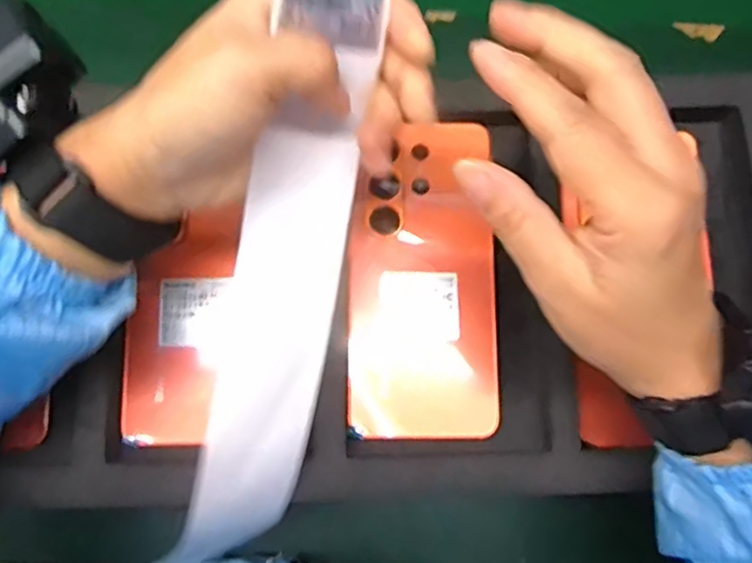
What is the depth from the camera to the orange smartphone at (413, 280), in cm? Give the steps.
Edge pixels: (423, 124), (423, 440)
True span across the line of sight ≈ 16.8 cm
Span in pixels = 440 - 124 = 316 px
Focal length ≈ 620 px
Depth = focal length · true span / span in pixels = 620 · 16.8 / 316 = 33.0 cm
